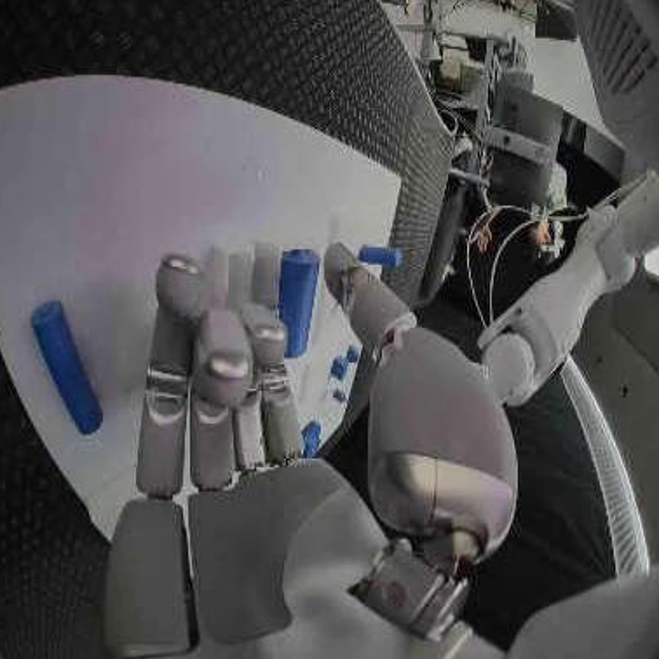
sensor-to-point at (x=436, y=276) distance (meters) = 1.353
the blue cylinder near (x=298, y=298) rearward offset from the point at (x=250, y=203) (meters) = 0.025
the point at (x=190, y=103) depth (meters) = 0.076
the point at (x=396, y=176) depth estimate (meters) = 0.282
the point at (x=292, y=192) distance from viewpoint (meters) = 0.149
the point at (x=126, y=318) vs the point at (x=394, y=117) farther = point at (x=394, y=117)
